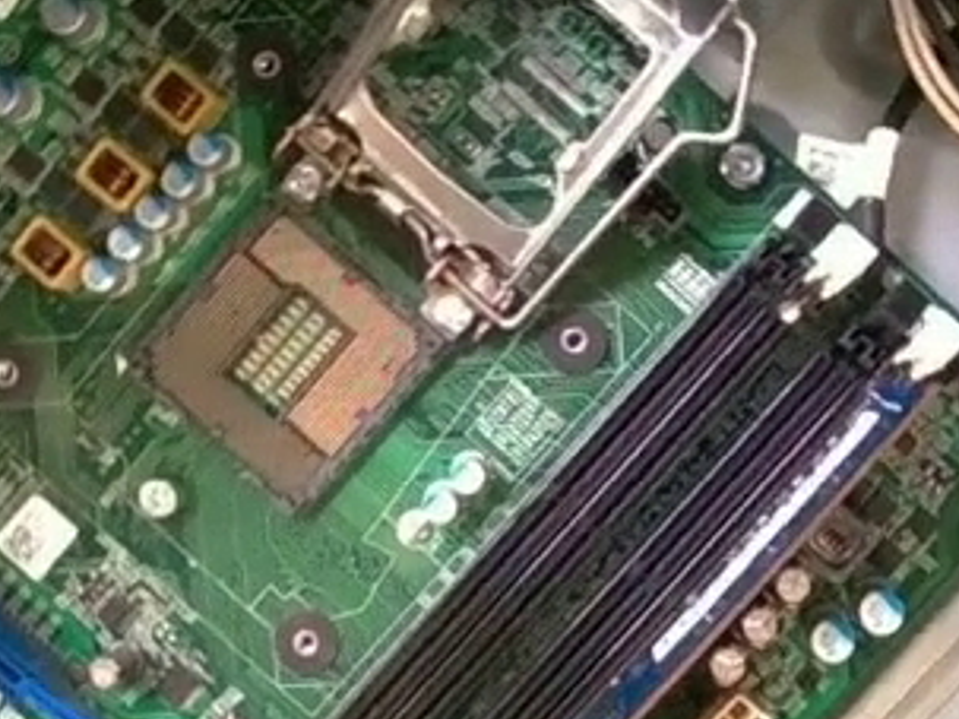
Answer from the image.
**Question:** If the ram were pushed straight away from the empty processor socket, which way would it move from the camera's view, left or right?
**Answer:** Right.

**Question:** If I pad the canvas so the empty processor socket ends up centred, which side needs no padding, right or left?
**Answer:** Right.

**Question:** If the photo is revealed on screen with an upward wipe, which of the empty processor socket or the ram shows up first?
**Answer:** The ram.

